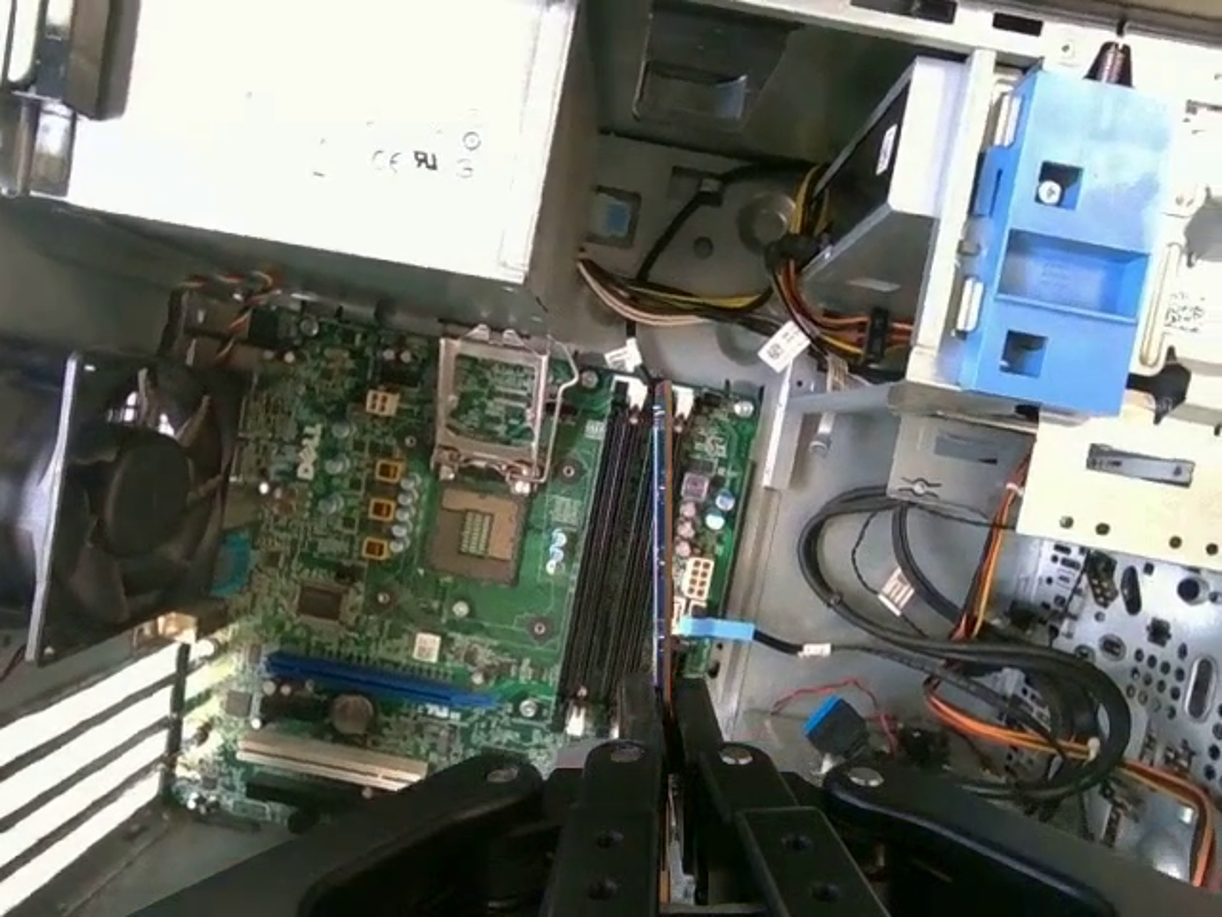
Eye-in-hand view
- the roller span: no roller visible
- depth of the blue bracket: 19 cm
